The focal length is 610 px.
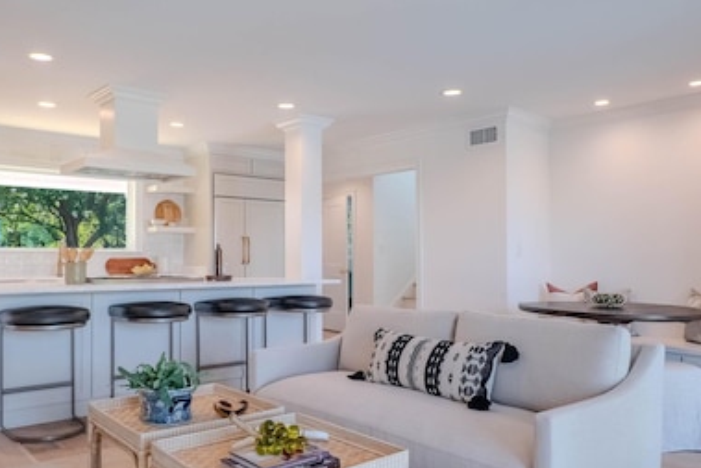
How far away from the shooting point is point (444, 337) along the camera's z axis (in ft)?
10.6

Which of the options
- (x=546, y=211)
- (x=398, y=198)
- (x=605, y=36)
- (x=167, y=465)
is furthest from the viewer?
(x=398, y=198)

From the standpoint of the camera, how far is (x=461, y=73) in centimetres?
453

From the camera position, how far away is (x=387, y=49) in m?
3.95

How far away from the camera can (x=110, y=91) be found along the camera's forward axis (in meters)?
4.76

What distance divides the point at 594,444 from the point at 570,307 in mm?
2317

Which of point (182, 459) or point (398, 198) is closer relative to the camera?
point (182, 459)

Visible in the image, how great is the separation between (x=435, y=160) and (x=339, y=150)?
1.57 metres

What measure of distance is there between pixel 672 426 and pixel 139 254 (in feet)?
18.5

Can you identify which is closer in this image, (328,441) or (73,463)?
(328,441)

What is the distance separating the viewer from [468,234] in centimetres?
597

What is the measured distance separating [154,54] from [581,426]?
10.9 feet

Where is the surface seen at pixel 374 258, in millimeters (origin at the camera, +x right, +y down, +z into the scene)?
(302, 320, 8050)

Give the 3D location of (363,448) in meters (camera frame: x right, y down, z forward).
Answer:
(0.04, 0.73, 2.08)

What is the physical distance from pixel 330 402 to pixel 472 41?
2.36 m

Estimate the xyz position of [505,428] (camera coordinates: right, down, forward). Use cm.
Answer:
(61, 77, 244)

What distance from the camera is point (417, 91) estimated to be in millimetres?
5014

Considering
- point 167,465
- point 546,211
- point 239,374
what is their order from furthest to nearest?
1. point 546,211
2. point 239,374
3. point 167,465

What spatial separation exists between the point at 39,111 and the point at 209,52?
244 cm

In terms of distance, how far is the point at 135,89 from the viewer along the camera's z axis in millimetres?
4818

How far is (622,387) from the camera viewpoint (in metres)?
2.44

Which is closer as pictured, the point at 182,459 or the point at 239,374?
the point at 182,459

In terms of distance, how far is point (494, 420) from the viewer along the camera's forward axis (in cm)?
253
